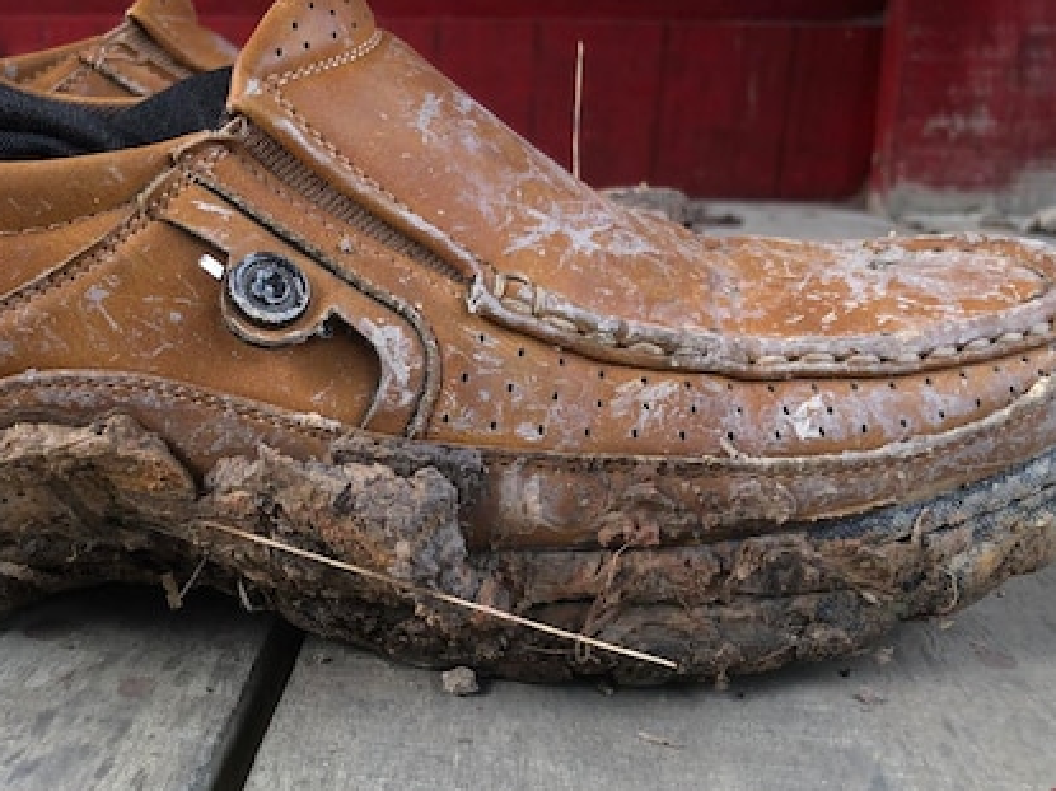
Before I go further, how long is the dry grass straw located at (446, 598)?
Probably 9.3 centimeters.

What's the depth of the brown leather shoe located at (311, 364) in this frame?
Its depth is about 34.4 centimeters.

